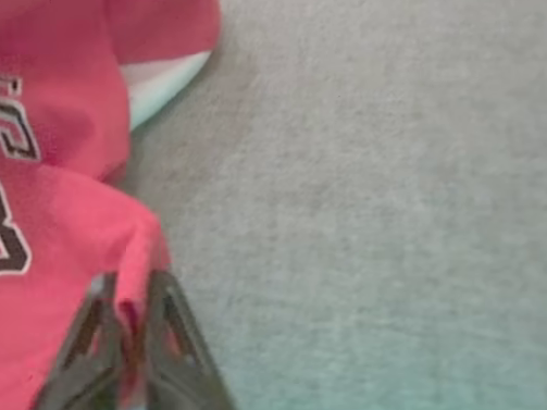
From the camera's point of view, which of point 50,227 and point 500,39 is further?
point 500,39

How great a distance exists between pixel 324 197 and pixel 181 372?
0.075m

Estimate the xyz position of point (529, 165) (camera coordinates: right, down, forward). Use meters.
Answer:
(0.059, -0.009, 0.147)

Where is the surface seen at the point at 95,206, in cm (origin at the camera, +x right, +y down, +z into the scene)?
(-3.8, 0.0, 11.2)

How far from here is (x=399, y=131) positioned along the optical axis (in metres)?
0.157

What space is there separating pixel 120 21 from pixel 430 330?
0.116m

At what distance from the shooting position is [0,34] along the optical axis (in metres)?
0.116

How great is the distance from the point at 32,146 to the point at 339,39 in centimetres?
11.4

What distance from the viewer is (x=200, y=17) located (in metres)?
0.172

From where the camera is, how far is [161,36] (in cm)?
16.6

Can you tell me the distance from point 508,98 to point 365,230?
0.063 meters

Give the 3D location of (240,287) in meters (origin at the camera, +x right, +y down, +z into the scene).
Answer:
(-0.007, 0.018, 0.121)

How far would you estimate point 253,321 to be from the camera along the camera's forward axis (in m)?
0.115

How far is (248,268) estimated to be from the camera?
12.4 centimetres

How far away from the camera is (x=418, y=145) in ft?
0.502

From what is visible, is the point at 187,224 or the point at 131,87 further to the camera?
the point at 131,87

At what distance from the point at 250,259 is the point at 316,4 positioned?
12.6 cm

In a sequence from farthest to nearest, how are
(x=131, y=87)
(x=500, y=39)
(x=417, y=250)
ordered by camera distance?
(x=500, y=39) → (x=131, y=87) → (x=417, y=250)

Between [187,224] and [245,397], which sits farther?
[187,224]

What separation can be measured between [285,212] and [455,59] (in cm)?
8.0

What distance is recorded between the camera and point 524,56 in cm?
18.2

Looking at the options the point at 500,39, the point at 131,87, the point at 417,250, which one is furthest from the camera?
the point at 500,39

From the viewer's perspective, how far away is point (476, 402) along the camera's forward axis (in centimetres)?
10.5
